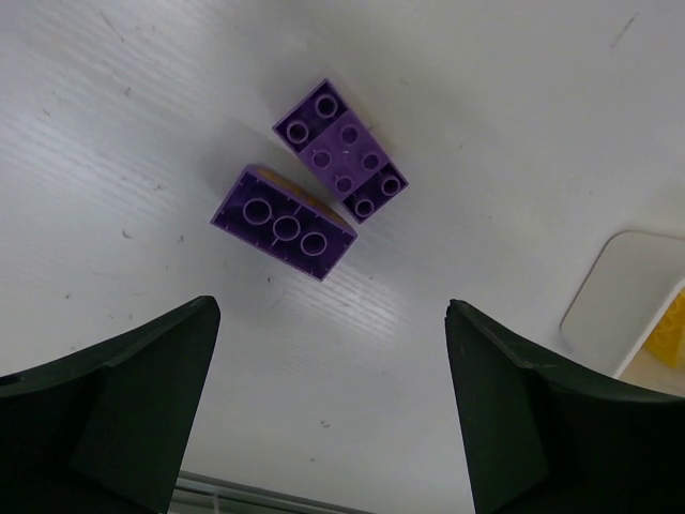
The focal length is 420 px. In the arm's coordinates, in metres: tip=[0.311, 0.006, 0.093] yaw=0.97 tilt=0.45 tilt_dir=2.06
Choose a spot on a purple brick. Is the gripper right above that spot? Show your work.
Purple brick: pixel (268, 211)
Going straight down, the gripper lands at: (302, 235)
Offset right in the picture ≈ -0.016 m
Offset up in the picture ≈ 0.012 m
Picture right, in the arm's axes = (cos(yaw), sin(yaw)) = (cos(0.97), sin(0.97)) = (0.565, 0.825)
Picture up, in the arm's axes = (-sin(yaw), cos(yaw)) = (-0.825, 0.565)
Move = offset right × picture right + offset up × picture up = -0.016 × (0.565, 0.825) + 0.012 × (-0.825, 0.565) = (-0.019, -0.006) m
New position = tip + move = (0.311, 0.006) + (-0.019, -0.006) = (0.292, 0.000) m
Distance to move = √((-0.019)² + (-0.006)²) = 0.01992 m
Lined up (within 0.02 m)? 0.01992 < 0.02, so yes
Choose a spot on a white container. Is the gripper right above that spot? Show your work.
White container: pixel (636, 278)
Going straight down, the gripper lands at: (302, 235)
Offset right in the picture ≈ 0.189 m
Offset up in the picture ≈ -0.037 m
Picture right, in the arm's axes = (cos(yaw), sin(yaw)) = (cos(0.97), sin(0.97)) = (0.565, 0.825)
Picture up, in the arm's axes = (-sin(yaw), cos(yaw)) = (-0.825, 0.565)
Move = offset right × picture right + offset up × picture up = 0.189 × (0.565, 0.825) + (-0.037) × (-0.825, 0.565) = (0.137, 0.135) m
New position = tip + move = (0.311, 0.006) + (0.137, 0.135) = (0.448, 0.141) m
Distance to move = √(0.137² + 0.135²) = 0.192 m
Lined up (within 0.02 m)? 0.192 ≥ 0.02, so no
